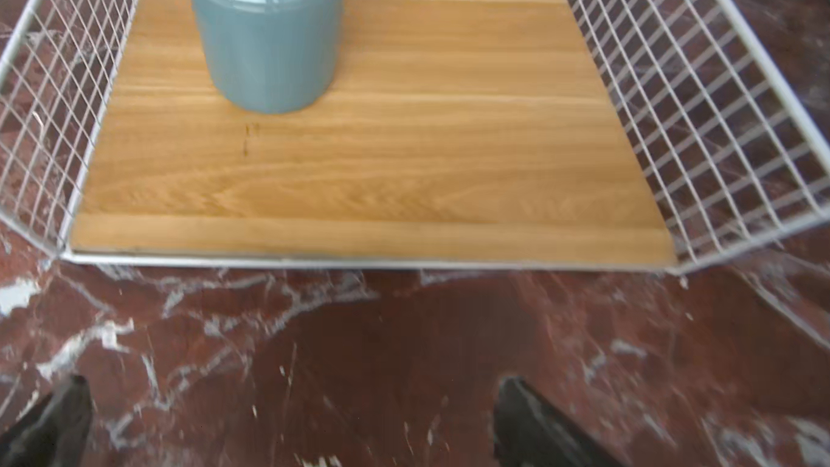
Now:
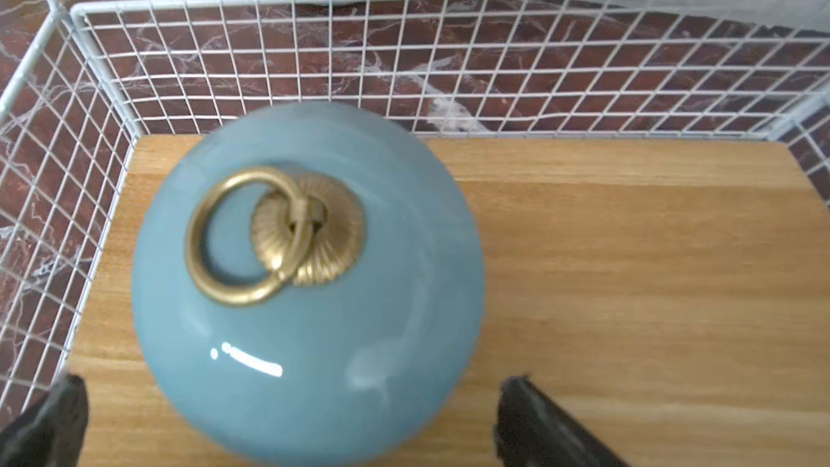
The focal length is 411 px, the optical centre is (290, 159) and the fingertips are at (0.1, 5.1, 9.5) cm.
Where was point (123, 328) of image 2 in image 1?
[148, 71]
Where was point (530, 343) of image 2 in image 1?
[398, 72]
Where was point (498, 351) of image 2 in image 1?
[379, 74]
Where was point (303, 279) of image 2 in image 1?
out of view
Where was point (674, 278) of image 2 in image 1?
[481, 43]
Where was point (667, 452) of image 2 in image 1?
[461, 113]
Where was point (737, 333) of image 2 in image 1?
[508, 66]
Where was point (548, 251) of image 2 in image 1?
[414, 31]
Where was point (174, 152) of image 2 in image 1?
out of view
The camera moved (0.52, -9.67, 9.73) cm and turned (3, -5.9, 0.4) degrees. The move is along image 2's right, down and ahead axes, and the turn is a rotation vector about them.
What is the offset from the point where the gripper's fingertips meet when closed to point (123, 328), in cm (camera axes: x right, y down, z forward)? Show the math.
Same point in image 1: (148, 71)
Lens distortion: small, but non-square pixels can throw off triangulation
Depth: about 16.0 cm
Right of the camera: about -6.5 cm
Down from the camera: about 6.1 cm
From the fingertips = (right, down, depth) - fingertips = (-6.5, 6.1, 16.0) - (0.1, 5.1, 9.5) = (-6.6, 1.0, 6.5) cm
Between the fingers? no
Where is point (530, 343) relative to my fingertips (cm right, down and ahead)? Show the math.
Same point in image 1: (398, 72)
Lens distortion: small, but non-square pixels can throw off triangulation
Depth: about 14.3 cm
Right of the camera: about 8.4 cm
Down from the camera: about 6.0 cm
From the fingertips = (right, down, depth) - fingertips = (8.4, 6.0, 14.3) - (0.1, 5.1, 9.5) = (8.3, 0.9, 4.8) cm
Between the fingers? no
